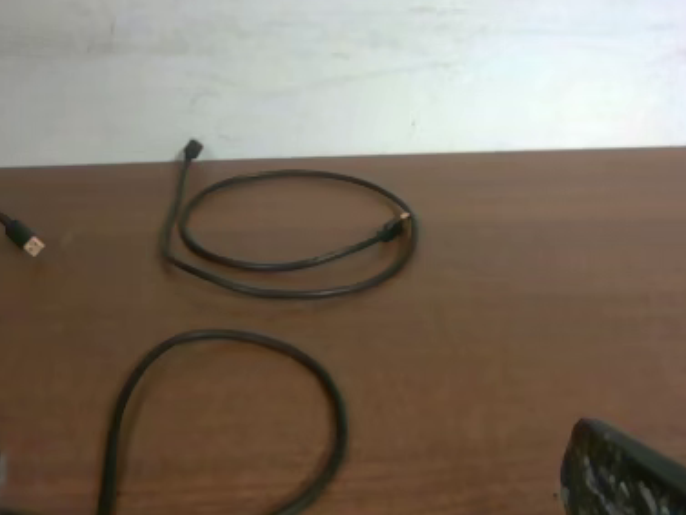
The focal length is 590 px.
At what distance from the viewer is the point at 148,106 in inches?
22.71

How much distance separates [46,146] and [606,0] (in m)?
0.572

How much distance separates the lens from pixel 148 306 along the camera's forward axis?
39.9 centimetres

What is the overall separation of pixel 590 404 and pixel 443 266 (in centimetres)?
14.8

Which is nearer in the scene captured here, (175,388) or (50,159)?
(175,388)

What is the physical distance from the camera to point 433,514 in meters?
0.276

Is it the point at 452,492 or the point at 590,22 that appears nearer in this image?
the point at 452,492

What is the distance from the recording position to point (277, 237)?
0.482m

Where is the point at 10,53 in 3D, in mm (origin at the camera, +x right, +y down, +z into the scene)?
(-322, -197, 536)

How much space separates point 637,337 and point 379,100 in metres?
0.332

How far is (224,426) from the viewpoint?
31.4 cm

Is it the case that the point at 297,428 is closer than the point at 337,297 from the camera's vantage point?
Yes

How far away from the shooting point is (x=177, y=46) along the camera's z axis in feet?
1.801

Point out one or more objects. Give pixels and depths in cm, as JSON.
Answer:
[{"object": "white wall", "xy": [292, 17], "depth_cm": 54.7}]

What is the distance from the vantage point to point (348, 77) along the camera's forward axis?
582mm

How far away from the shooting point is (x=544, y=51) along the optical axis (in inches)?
23.14

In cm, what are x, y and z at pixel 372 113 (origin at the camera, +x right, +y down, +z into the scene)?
(2.9, -14.7, 60.4)

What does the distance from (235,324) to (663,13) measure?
505mm
